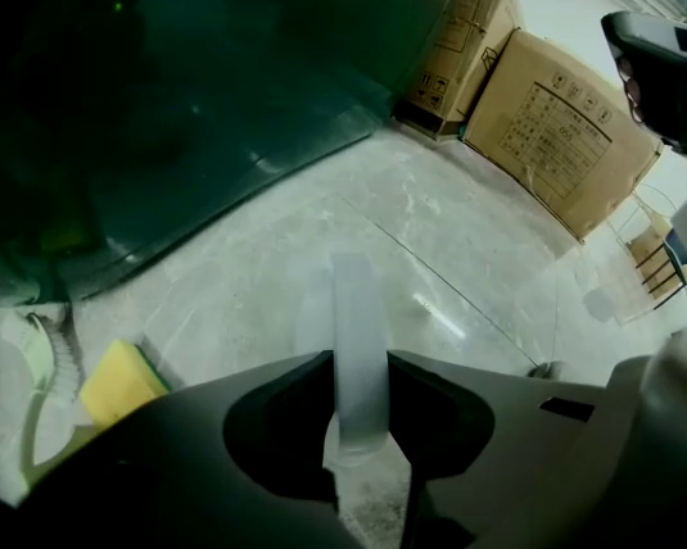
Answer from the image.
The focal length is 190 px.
Operator: Which is nearer to the camera, would you say: pixel (430, 287) or pixel (438, 101)?
Robot: Pixel (430, 287)
Operator: Let me know whether pixel (487, 295) is farther from the camera than 20 inches. Yes or no?
Robot: No
Operator: Who's closer to the camera, pixel (407, 271) or pixel (496, 132)?
Robot: Pixel (407, 271)
Operator: Please compute the straight-line distance between pixel (407, 271) and pixel (496, 132).
Robot: 25.6 inches
Operator: At what distance from the camera does pixel (385, 203) appear?
Robot: 10.7 inches
Operator: depth from camera for pixel (319, 193)
Robot: 10.2 inches
Operator: Distance of pixel (319, 193) relative to pixel (487, 295)?
Robot: 10.6 inches
